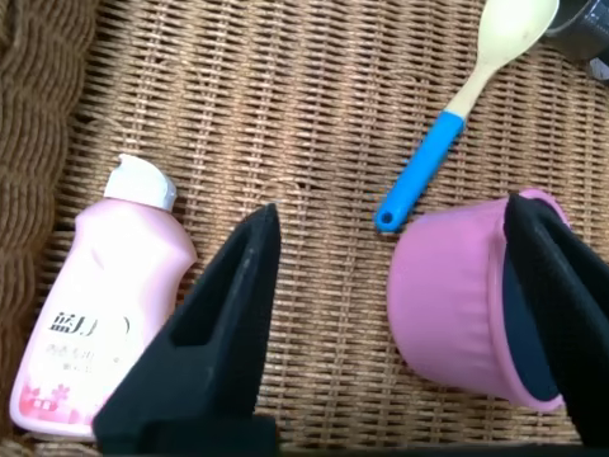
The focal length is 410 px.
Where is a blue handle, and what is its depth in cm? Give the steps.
Location: (415, 177)
Edges: (380, 231), (456, 114)
Size in the image = √((456 - 380)² + (231 - 114)²) = 140 px
Physical size ≈ 7.8 cm
Distance from the camera = focal length · physical size / size in the image = 410 · 7.8 / 140 = 22.8 cm
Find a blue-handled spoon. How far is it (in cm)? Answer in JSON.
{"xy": [514, 23], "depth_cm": 23.6}
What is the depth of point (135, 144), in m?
0.20
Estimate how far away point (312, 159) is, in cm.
22.3
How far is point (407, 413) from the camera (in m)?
0.21
